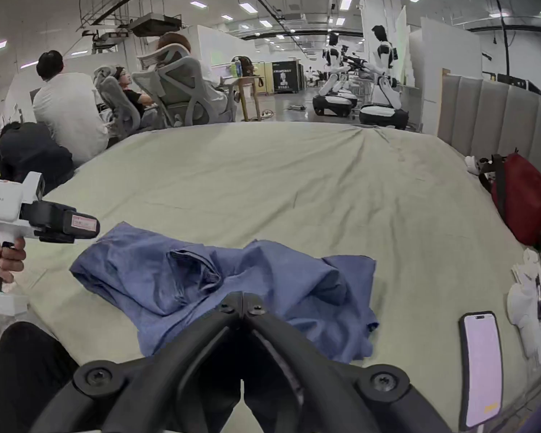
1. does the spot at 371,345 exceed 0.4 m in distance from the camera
No
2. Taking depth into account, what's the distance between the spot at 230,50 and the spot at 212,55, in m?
1.04
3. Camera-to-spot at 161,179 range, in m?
0.53
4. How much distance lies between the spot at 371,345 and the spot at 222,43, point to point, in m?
8.09
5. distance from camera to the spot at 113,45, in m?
3.88
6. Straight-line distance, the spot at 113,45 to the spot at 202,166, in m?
8.26
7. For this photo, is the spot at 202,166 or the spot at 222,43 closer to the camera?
spot at 202,166
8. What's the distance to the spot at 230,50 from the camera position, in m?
5.70
